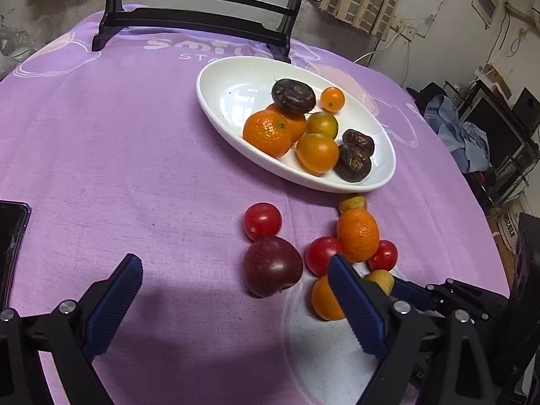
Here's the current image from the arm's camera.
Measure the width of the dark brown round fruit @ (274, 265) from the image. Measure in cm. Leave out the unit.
3.8
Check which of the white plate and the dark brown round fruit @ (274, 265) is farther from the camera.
white plate
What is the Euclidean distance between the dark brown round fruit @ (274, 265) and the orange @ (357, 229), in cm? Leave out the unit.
7.6
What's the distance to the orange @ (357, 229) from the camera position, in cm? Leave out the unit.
16.4
